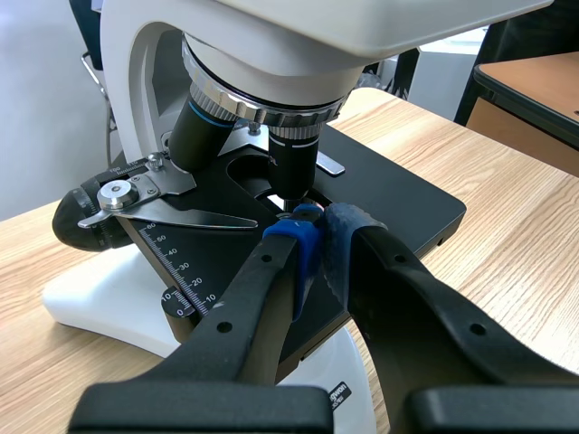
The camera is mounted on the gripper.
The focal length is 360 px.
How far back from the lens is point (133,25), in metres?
Approximately 0.16 metres.
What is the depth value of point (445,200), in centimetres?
Approximately 20 centimetres.
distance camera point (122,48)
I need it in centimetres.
Approximately 17 centimetres.
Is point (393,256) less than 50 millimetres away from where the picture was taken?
No.
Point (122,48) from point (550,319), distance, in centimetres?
Approximately 42 centimetres.
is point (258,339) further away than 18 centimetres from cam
No.
